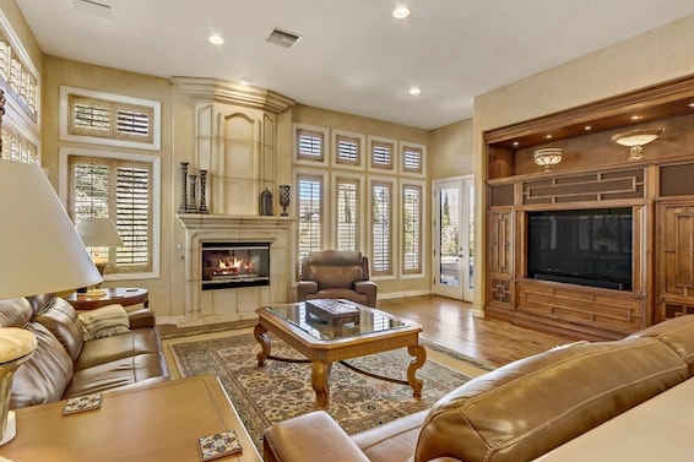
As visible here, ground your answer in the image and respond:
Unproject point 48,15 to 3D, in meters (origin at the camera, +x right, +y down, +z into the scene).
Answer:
(-2.93, -2.12, 3.51)

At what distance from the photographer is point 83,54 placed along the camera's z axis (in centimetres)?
430

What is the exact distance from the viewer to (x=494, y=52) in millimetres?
4206

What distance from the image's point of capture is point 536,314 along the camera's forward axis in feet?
15.6

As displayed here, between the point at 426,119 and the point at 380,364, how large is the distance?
4915 millimetres

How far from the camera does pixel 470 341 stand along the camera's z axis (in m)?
4.23

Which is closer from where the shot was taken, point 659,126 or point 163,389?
point 163,389

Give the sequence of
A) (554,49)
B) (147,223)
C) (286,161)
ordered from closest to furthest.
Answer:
(554,49) → (147,223) → (286,161)

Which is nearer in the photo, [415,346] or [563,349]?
[563,349]

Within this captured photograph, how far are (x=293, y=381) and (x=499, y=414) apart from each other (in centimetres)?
255

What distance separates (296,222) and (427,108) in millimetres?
2965

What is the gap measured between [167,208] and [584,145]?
5729mm

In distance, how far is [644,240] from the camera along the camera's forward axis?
386 cm

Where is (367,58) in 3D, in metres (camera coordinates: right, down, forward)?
(0.24, -2.11, 4.41)

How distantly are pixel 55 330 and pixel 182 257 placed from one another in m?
2.82

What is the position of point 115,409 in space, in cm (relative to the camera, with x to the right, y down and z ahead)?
(-82, 63, 127)

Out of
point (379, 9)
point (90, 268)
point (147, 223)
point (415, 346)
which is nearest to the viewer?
point (90, 268)

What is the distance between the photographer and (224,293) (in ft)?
17.1

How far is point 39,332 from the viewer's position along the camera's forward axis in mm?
2062

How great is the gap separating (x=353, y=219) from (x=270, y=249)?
1.76m

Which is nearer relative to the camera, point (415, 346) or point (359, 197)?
point (415, 346)

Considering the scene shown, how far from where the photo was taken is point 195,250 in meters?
4.93

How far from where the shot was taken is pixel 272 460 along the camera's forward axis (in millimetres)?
1182
